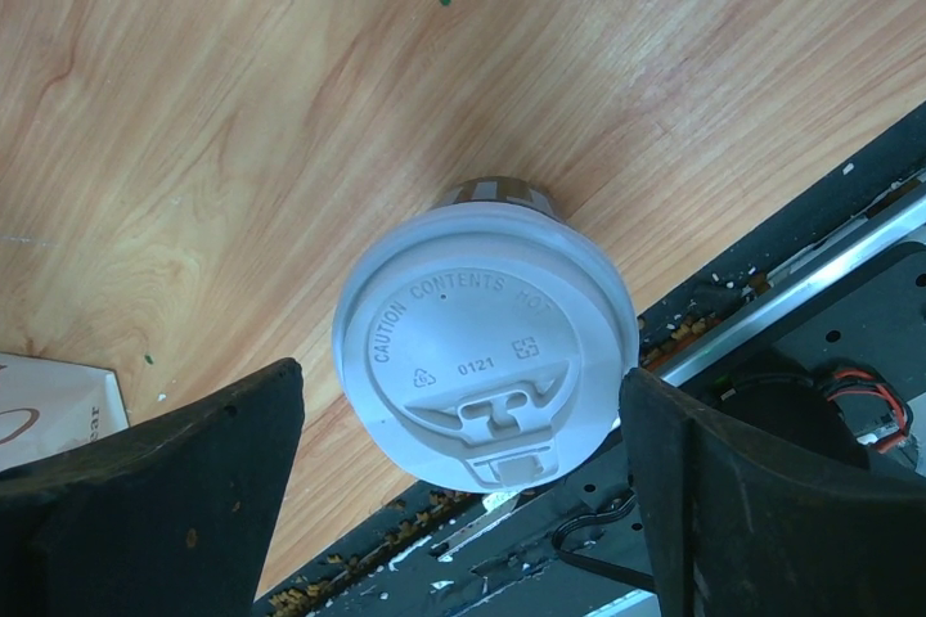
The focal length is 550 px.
**What's the camera depth reading for the white lid at <485, 328> in centimeters? No need to be exact.**
15 cm.

